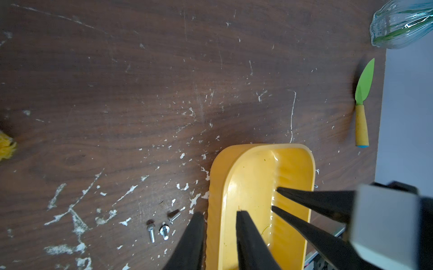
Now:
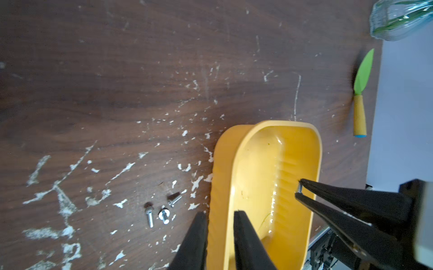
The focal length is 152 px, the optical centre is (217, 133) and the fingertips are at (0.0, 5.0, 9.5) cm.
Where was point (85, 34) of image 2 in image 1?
[93, 79]
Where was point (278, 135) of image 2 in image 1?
[273, 151]
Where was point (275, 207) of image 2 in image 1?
[273, 220]
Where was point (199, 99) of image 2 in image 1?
[195, 124]
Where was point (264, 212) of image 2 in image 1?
[262, 225]
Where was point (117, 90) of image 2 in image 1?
[121, 123]
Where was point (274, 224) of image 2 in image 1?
[272, 237]
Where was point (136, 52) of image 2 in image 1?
[137, 89]
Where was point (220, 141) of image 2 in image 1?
[216, 161]
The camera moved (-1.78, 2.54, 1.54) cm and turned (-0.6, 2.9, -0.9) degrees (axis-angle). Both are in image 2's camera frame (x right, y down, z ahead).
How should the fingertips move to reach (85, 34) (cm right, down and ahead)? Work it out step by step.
In image 1: (93, 79)
Lens distortion: small
With the camera's turn undone = (93, 79) rotated by (0.6, -2.9, 0.9) degrees = (80, 73)
Disparity in y = 73 - 34 = 39 px
Pixels from centre = 73 - 133 = -60 px
Depth = (focal length * move down - pixels from centre * move ahead) / disparity = (152 * 2.54 - (-60) * 1.54) / 39 = (386.08 - (-92.4)) / 39 = 478.48 / 39 = 12.3 cm
Right of the camera: about -10.8 cm
Down from the camera: about -7.5 cm
From the fingertips = (right, down, depth) - fingertips = (-10.8, -7.5, 12.3) - (0.0, 5.0, 9.5) = (-10.8, -12.5, 2.8) cm
Between the fingers? no
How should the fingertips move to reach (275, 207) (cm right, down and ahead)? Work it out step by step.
In image 1: (273, 220)
Lens distortion: small
With the camera's turn undone = (273, 220) rotated by (0.6, -2.9, 0.9) degrees = (263, 217)
Disparity in x = 263 - 275 = -12 px
Pixels from centre = 263 - 217 = 46 px
Depth = (focal length * move right - pixels from centre * move ahead) / disparity = (152 * (-1.78) - 46 * 1.54) / (-12) = (-270.56 - 70.84) / (-12) = -341.4 / (-12) = 28.4 cm
Right of the camera: about 10.8 cm
Down from the camera: about 13.0 cm
From the fingertips = (right, down, depth) - fingertips = (10.8, 13.0, 28.4) - (0.0, 5.0, 9.5) = (10.8, 8.0, 18.9) cm
Between the fingers? no
